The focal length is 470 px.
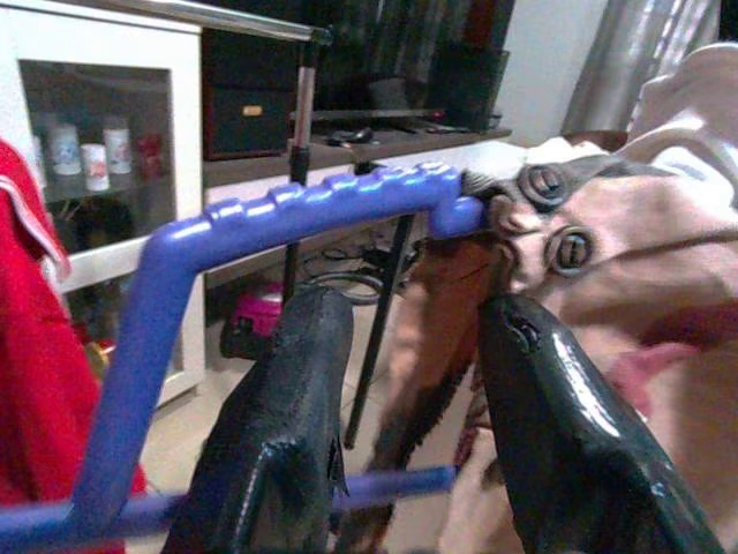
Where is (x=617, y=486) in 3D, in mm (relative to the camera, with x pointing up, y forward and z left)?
(-26, 58, -30)

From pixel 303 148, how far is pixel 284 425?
2.239 feet

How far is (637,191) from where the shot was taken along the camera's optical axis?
10.2cm

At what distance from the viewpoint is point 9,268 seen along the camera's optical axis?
0.375 m

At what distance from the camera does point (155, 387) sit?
81 mm

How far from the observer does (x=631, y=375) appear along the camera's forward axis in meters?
0.107

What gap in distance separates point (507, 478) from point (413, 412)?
4.0 cm

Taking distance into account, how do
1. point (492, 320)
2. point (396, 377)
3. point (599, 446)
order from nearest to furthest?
point (599, 446) < point (492, 320) < point (396, 377)

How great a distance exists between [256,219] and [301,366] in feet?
0.084

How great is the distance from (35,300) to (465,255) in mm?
423

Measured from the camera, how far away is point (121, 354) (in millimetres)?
78

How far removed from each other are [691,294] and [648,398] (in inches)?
1.07

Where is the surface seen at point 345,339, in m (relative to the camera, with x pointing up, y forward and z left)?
(-0.012, 0.092, 0.006)

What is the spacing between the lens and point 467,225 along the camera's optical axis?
0.099 metres

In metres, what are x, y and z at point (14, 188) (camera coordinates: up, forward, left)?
(0.070, 0.361, 0.280)

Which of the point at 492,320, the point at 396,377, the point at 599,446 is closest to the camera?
the point at 599,446

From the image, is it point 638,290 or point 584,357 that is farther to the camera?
point 638,290

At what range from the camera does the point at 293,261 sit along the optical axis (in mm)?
769

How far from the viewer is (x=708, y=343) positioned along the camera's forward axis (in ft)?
0.341

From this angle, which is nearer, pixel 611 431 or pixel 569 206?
pixel 611 431

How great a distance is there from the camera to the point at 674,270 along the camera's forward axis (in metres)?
0.099

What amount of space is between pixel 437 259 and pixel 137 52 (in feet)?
2.759
